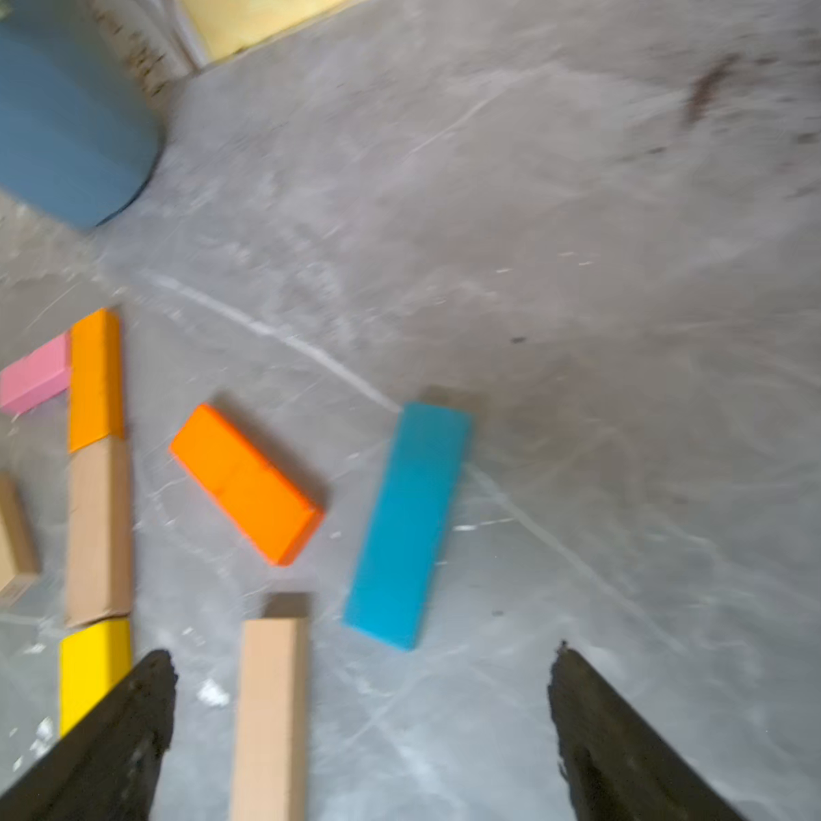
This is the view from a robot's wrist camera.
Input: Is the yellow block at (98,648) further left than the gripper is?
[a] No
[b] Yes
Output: b
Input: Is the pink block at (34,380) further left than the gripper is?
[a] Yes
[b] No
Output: a
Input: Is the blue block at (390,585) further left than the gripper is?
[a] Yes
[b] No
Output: b
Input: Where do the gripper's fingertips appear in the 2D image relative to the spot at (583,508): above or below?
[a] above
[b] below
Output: b
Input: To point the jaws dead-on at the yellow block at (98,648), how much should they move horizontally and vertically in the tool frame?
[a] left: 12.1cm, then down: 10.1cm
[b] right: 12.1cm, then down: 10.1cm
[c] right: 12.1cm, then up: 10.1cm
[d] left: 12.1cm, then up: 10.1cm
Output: a
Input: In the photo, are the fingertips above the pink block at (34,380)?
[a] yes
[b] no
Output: b
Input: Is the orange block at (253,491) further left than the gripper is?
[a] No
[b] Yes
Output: b
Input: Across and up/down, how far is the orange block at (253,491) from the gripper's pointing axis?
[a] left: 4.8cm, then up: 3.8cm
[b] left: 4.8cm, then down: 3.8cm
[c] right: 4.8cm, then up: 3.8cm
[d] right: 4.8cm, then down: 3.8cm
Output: b
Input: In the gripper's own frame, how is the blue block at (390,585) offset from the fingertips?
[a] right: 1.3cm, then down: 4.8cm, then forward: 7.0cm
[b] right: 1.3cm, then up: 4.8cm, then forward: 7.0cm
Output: a
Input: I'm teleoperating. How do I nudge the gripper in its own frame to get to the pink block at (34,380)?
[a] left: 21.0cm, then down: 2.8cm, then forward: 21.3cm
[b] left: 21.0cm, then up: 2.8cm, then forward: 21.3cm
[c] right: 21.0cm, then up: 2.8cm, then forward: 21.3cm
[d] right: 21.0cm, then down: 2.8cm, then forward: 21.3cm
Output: a
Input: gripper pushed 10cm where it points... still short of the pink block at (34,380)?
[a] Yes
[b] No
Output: a
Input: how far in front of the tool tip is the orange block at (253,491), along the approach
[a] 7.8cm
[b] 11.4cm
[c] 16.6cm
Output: b
